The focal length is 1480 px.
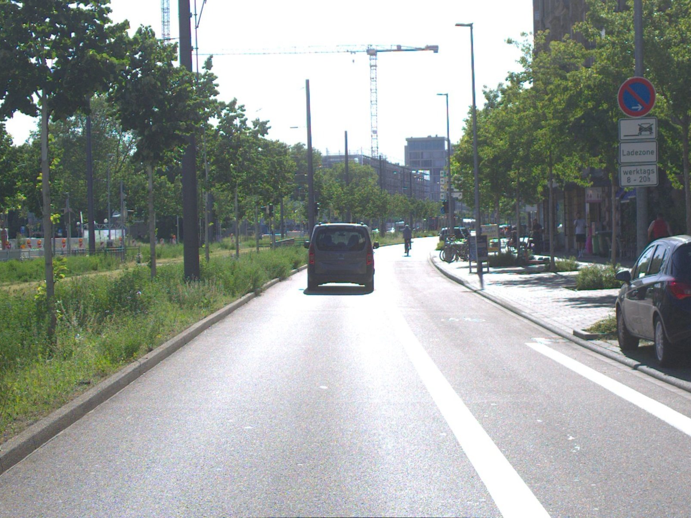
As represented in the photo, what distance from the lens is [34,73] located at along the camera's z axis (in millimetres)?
17248

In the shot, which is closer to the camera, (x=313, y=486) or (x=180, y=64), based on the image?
(x=313, y=486)

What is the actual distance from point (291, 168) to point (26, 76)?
132 ft

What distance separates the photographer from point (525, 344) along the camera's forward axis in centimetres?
2060

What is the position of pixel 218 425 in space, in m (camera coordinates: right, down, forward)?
(-1.01, 1.32, 11.81)

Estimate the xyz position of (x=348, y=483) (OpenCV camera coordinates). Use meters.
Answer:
(0.02, 1.35, 8.99)

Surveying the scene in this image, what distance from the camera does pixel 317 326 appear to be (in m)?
24.0

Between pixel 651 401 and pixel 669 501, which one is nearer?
pixel 669 501

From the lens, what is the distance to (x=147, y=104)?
26509 millimetres

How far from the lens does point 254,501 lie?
838cm

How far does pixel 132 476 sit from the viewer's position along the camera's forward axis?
9213mm

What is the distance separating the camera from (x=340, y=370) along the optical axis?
1638 centimetres

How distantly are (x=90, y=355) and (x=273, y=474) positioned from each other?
7.37 metres

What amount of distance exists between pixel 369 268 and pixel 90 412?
88.3ft

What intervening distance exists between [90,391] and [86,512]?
17.2 feet

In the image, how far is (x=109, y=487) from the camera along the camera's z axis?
8751 millimetres

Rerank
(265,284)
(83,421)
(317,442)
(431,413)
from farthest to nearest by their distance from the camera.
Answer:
(265,284) > (431,413) > (83,421) > (317,442)

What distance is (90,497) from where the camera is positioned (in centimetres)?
848

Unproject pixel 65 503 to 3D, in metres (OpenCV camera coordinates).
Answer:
(-1.56, 1.36, 8.29)

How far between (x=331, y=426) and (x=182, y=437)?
1.30 metres

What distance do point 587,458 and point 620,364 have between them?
299 inches

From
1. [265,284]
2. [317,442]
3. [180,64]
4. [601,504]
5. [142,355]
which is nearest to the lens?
[601,504]

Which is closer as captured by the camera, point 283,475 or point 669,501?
point 669,501
